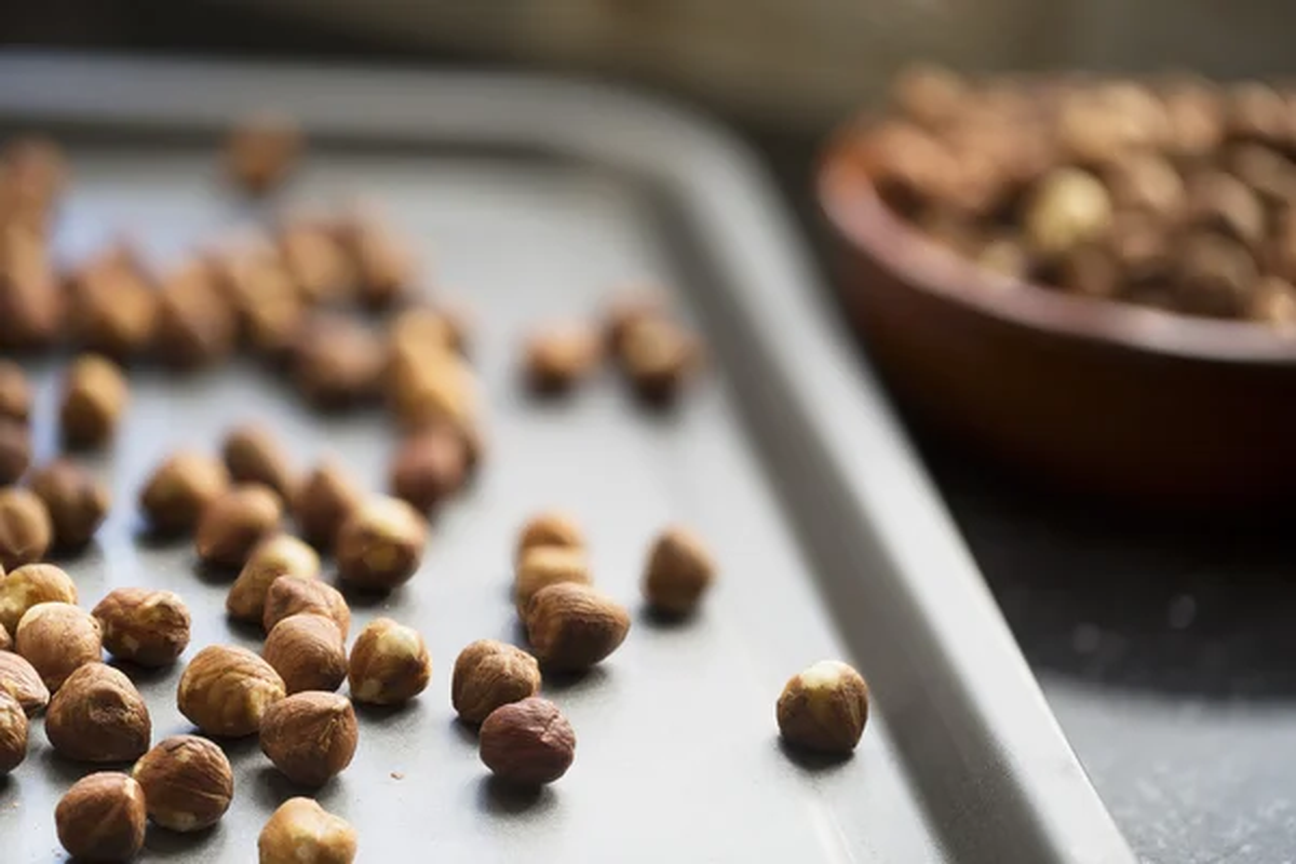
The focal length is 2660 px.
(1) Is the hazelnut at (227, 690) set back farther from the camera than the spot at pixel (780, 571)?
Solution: no
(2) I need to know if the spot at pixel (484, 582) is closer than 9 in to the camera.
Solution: no
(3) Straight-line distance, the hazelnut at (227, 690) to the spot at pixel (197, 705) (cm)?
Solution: I get 0.6 cm.
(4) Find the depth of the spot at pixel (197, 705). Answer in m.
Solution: The depth is 0.419 m.
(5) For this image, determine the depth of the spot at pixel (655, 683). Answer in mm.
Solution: The depth is 449 mm.
